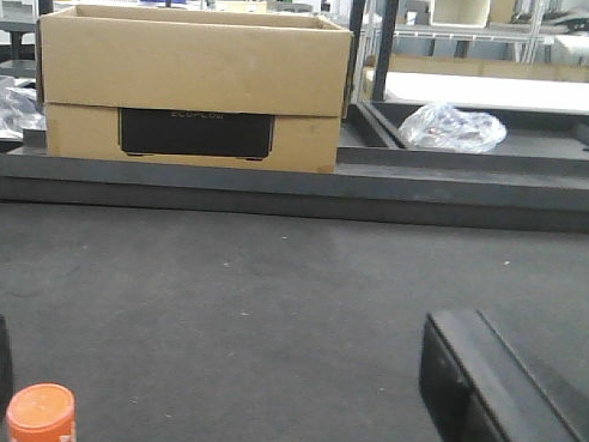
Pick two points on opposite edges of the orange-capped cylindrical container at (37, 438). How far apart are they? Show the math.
Actual size: about 4.4 cm
Endpoints: (9, 440), (74, 437)
Size in the image = sqrt((74 - 9)^2 + (440 - 437)^2) = 65 px
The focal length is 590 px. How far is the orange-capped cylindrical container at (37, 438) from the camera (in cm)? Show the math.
Distance from the camera = focal length * actual size / size in the image = 590 * 4.4 / 65 = 39.9 cm
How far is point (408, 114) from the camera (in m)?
1.922
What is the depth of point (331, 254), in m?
0.840
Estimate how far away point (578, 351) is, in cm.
66.4
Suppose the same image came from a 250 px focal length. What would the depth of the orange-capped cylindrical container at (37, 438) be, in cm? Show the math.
Distance from the camera = focal length * actual size / size in the image = 250 * 4.4 / 65 = 16.9 cm
